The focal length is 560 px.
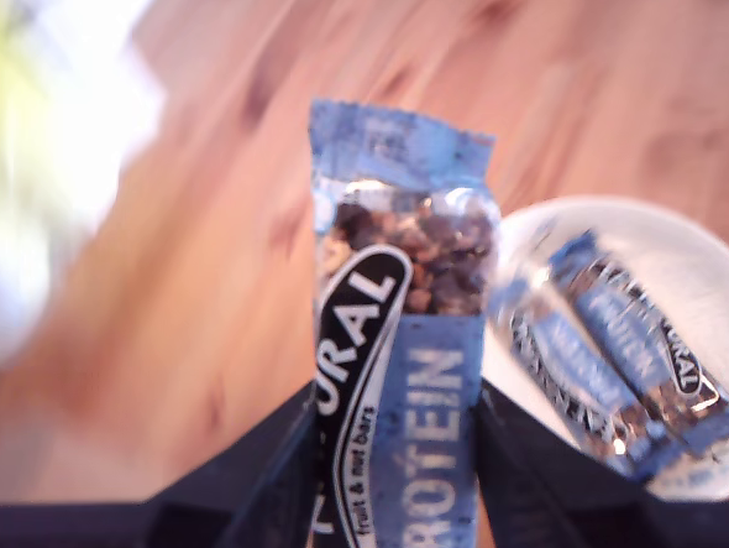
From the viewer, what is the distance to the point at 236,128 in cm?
53.9

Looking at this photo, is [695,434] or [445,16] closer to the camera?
[695,434]

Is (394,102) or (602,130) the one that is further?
(394,102)

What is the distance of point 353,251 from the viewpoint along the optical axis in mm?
109

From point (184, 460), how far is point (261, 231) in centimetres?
18.8

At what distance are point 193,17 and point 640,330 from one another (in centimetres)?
56.9

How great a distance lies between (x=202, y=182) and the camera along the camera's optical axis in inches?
20.48

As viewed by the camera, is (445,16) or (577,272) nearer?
(577,272)

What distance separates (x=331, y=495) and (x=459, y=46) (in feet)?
1.558

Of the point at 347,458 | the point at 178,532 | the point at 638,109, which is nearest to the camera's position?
the point at 178,532

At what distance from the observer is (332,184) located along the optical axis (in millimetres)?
112

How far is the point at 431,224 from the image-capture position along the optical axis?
0.110 metres

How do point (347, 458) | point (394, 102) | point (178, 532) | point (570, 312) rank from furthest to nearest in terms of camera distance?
point (394, 102), point (570, 312), point (347, 458), point (178, 532)

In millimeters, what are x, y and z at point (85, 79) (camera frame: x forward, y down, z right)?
(494, -168, -242)

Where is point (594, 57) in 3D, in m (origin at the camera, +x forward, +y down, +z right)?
(0.460, -0.179, 0.191)

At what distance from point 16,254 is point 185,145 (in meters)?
0.175

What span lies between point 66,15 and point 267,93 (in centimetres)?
17.5

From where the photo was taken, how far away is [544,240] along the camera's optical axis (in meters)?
0.376

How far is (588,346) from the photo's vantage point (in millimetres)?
331

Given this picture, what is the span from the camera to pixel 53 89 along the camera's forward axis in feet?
1.565

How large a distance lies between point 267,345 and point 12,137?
0.846 ft

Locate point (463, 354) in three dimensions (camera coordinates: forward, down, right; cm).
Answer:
(11.1, 1.6, 2.0)

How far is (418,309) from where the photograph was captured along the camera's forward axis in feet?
0.360
